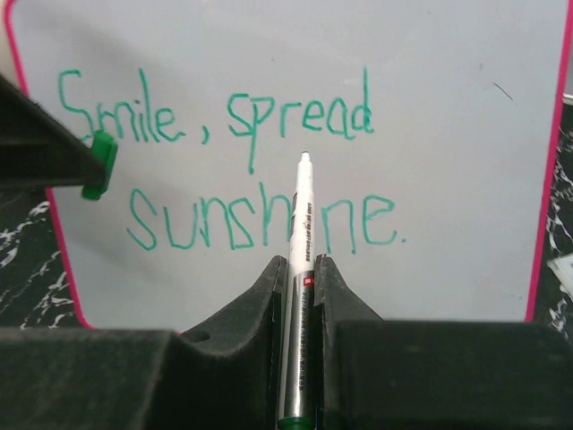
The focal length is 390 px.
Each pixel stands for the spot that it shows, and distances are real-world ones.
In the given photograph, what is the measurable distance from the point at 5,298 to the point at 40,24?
12.31 inches

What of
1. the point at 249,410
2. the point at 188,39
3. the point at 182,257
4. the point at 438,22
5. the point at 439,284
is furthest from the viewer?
the point at 182,257

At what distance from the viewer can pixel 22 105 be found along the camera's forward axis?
0.658ft

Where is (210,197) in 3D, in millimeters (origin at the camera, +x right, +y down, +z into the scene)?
(-62, -14, 330)

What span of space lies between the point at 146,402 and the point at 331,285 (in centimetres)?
7.8

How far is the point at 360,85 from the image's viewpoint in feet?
0.943

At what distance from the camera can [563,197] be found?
0.429 meters

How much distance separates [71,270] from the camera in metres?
0.365

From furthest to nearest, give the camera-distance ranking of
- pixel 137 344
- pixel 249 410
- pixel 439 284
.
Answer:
pixel 439 284 > pixel 249 410 > pixel 137 344

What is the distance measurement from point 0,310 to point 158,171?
28.5 centimetres

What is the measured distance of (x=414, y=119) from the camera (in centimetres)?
28.8

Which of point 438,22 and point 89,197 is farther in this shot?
point 438,22

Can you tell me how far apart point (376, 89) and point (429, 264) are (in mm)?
150

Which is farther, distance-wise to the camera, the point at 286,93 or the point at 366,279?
the point at 366,279

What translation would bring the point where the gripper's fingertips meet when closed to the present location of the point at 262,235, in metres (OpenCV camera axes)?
(-0.026, -0.002, 0.184)

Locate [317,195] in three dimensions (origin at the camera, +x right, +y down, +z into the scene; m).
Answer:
(0.026, -0.016, 0.316)

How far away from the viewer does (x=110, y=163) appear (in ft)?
0.794

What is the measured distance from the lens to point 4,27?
0.318 m

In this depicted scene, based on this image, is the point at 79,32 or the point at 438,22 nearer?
the point at 438,22

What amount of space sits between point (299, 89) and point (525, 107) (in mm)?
170

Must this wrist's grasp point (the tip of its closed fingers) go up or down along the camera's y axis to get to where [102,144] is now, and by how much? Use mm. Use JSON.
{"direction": "up", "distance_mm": 60}

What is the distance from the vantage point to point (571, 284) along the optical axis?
1.201 feet

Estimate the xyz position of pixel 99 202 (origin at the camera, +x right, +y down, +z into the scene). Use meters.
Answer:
(-0.157, -0.011, 0.344)

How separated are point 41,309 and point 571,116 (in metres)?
0.709

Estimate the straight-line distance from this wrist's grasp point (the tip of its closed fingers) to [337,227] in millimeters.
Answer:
176

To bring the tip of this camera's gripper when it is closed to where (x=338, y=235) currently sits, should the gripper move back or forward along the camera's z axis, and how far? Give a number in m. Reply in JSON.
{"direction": "forward", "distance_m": 0.174}

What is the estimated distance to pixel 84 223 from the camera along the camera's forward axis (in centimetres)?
35.1
